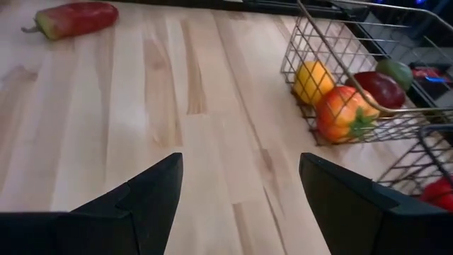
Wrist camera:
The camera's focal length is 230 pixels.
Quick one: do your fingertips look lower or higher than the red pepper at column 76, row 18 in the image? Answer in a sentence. The fingertips are lower in the image.
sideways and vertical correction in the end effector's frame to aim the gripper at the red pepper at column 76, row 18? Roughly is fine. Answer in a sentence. Aligning the claw with the red pepper at column 76, row 18 in gripper coordinates takes 24 cm left and 9 cm up.
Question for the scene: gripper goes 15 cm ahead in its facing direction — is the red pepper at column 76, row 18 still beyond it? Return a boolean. True
